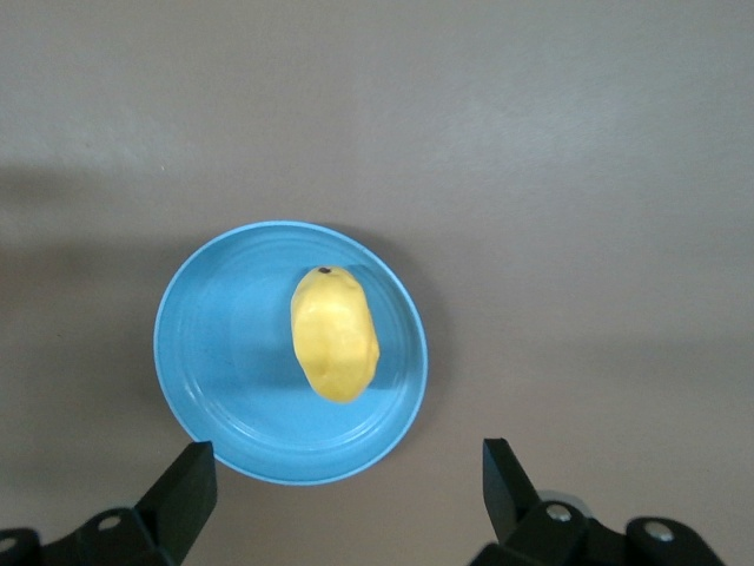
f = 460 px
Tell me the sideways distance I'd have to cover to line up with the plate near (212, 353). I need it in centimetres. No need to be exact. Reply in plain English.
Something like 11 centimeters left.
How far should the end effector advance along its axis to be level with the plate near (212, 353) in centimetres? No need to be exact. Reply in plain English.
Something like 18 centimeters.
